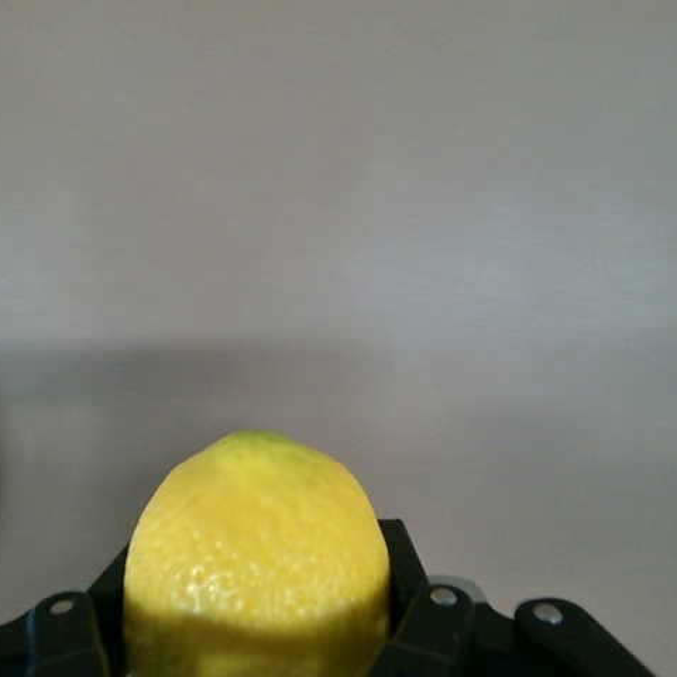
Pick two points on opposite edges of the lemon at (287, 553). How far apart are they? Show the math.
True size ≈ 5.9 cm
Opposite edges: (129, 553), (387, 553)
Size in pixels = 387 − 129 = 258 px
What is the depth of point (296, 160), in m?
0.271
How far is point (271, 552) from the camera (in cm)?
11.3
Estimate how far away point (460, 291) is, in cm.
27.0
